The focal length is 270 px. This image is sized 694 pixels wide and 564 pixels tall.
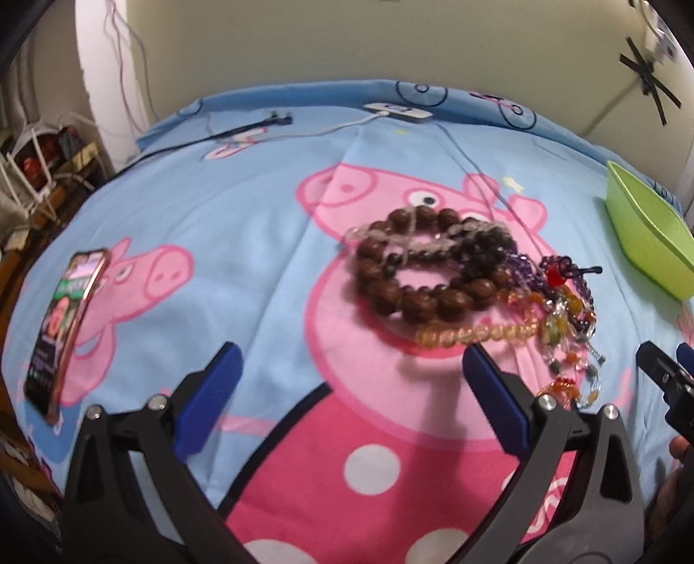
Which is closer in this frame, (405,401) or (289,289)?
(405,401)

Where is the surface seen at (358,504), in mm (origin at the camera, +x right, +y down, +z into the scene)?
(3, 94, 79)

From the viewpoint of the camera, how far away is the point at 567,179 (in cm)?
24.3

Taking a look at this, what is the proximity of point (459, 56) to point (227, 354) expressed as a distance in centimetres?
46.7

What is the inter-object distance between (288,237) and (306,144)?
0.156 m

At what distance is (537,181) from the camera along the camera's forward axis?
0.230 m

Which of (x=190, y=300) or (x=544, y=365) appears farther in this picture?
(x=190, y=300)

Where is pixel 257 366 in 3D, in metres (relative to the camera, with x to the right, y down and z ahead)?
(-0.045, 0.044, 0.118)

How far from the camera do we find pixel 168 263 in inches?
6.38

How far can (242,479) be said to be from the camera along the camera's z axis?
0.276 feet

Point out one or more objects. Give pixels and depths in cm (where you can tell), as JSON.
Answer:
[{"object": "green basket", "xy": [646, 234]}, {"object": "amber-coloured strand", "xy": [473, 332]}, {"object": "smartphone", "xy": [65, 330]}, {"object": "bed sheet", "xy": [243, 243], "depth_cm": 17.2}]

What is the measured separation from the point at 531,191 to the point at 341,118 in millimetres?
258

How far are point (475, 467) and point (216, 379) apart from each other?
11.3cm

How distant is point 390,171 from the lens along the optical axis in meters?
0.228

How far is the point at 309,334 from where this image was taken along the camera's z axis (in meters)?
0.130

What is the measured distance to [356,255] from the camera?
15.4 cm

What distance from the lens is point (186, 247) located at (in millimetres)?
171

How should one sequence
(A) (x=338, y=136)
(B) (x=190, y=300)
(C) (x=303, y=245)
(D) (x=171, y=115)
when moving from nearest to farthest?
(B) (x=190, y=300)
(C) (x=303, y=245)
(A) (x=338, y=136)
(D) (x=171, y=115)
